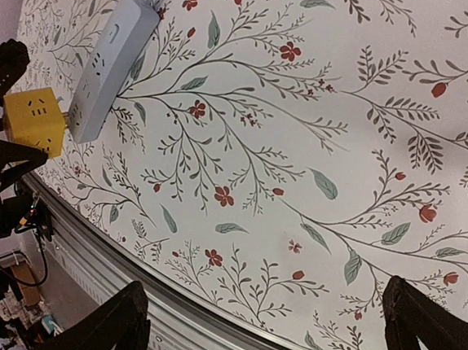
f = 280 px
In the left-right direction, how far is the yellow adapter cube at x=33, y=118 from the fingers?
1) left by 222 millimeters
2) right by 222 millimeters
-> 1)
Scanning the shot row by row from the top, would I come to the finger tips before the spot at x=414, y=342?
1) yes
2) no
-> 1)
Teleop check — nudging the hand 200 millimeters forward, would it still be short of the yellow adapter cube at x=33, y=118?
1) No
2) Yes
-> 1)
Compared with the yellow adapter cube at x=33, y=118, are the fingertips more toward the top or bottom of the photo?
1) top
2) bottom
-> 2)
